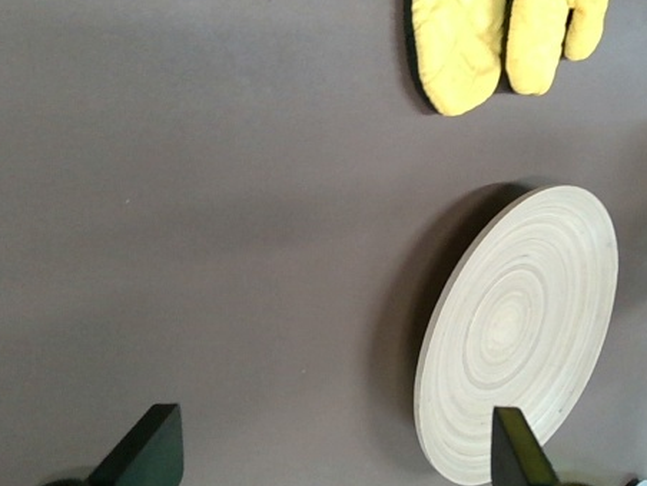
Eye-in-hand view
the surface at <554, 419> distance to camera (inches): 23.4
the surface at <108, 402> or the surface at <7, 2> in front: surface at <7, 2>
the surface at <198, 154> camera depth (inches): 12.7
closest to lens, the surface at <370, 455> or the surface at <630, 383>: surface at <370, 455>
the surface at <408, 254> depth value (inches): 17.5
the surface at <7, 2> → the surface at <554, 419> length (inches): 23.6
